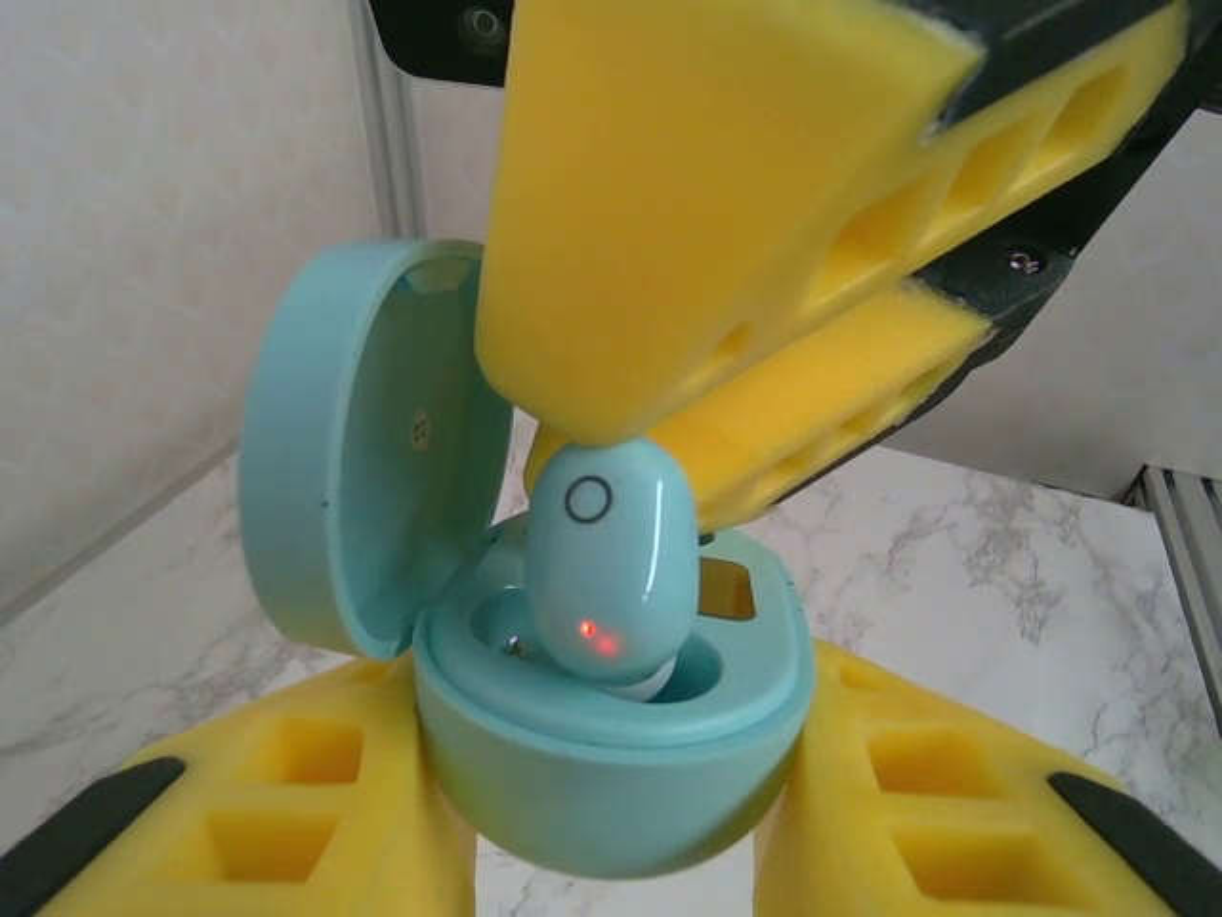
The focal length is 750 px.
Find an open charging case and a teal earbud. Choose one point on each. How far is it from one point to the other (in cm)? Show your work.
Open charging case: at (611, 763), depth ≈ 6.3 cm
Teal earbud: at (602, 572), depth ≈ 6.3 cm
Gap across the image ≈ 1.6 cm
Depth gap = 6.3 - 6.3 = 0.0 cm
Total distance = sqrt(gap across the image^2 + depth gap^2) = sqrt(1.6^2 + 0.0^2) = 1.6 cm
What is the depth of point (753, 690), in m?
0.070
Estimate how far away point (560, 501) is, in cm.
6.4
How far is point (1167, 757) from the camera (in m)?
0.422
